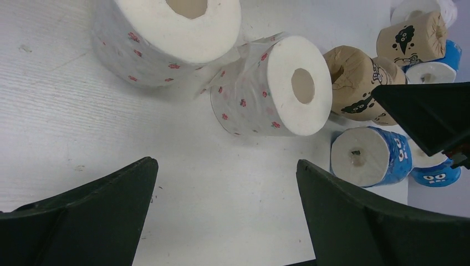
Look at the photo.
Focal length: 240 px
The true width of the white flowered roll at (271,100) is 14 cm.
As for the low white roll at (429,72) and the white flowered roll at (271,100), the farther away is the low white roll.
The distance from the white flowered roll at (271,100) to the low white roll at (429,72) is 65 cm.
